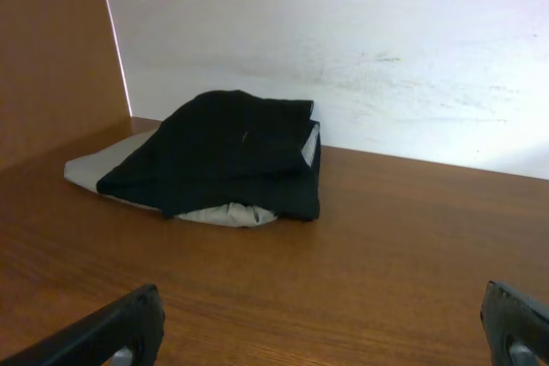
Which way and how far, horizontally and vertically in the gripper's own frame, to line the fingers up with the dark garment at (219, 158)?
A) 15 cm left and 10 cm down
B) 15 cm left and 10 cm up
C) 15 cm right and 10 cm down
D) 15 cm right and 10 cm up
A
